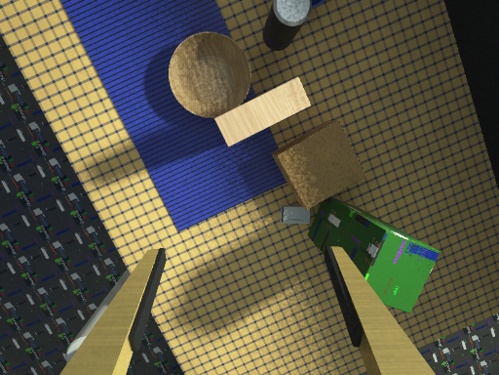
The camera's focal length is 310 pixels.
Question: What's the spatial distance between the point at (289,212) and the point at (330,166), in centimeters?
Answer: 12.1 cm

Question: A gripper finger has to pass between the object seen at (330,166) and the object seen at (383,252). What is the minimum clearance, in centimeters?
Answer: 1.4 cm

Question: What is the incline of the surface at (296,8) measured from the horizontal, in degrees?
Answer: 0 deg

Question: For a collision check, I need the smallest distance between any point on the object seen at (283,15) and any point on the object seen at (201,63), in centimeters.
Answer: 4.6 cm

